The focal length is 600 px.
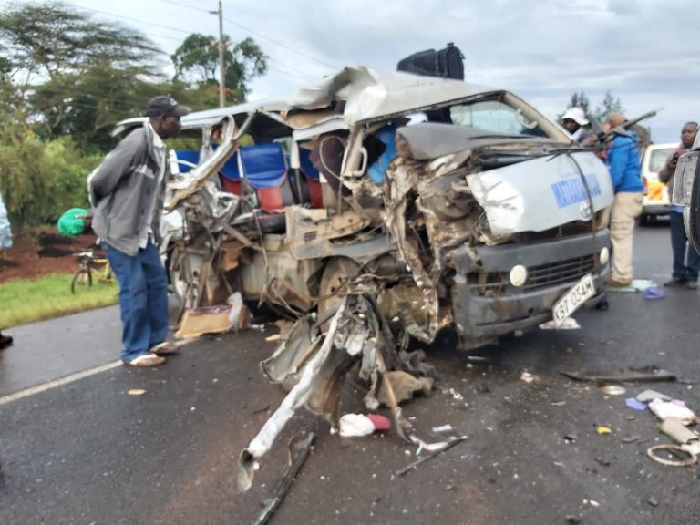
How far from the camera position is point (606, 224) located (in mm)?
4926

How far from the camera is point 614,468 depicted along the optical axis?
3010 millimetres

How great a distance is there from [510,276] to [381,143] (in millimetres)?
1581

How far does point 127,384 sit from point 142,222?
1.31 metres

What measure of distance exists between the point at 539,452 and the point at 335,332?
1345mm

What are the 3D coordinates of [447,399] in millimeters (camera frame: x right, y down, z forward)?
(643, 900, 3951)

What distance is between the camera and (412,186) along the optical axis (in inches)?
169

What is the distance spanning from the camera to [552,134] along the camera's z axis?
5523 millimetres

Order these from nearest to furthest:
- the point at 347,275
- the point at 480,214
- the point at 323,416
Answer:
the point at 323,416, the point at 480,214, the point at 347,275

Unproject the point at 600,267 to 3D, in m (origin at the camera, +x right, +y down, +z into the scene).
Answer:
(1.94, 0.04, 4.68)

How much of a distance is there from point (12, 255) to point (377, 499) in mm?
16935

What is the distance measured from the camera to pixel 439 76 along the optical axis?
6.36 meters

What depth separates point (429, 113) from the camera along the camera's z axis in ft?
17.4

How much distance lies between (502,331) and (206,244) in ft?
10.6

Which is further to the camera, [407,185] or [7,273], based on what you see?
[7,273]

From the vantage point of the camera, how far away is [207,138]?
20.8 ft

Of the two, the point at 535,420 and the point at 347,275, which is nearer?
the point at 535,420

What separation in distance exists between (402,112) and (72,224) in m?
4.30

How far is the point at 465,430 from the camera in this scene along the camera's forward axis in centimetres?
350

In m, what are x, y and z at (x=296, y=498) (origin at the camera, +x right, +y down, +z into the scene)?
(-0.26, 1.14, 2.90)

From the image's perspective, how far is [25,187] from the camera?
1652cm

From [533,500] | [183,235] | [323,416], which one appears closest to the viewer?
[533,500]

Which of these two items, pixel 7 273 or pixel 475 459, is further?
pixel 7 273
